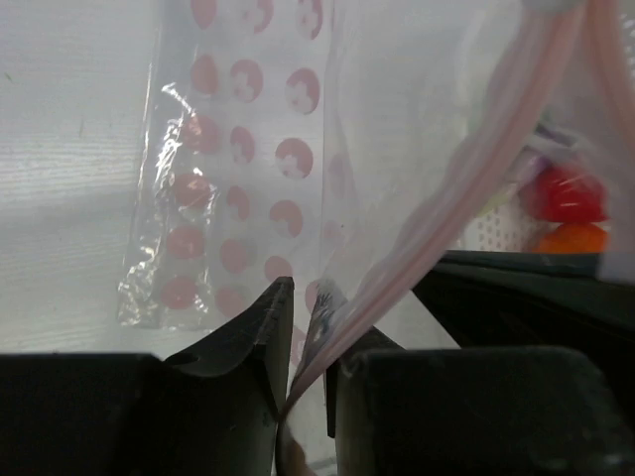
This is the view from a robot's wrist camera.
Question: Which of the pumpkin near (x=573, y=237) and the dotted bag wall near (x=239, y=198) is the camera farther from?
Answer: Probably the pumpkin.

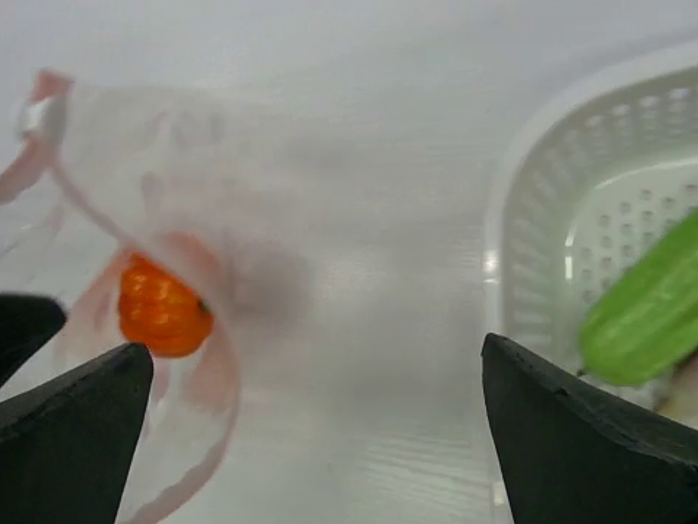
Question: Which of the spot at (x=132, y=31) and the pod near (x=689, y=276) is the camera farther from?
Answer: Probably the spot at (x=132, y=31).

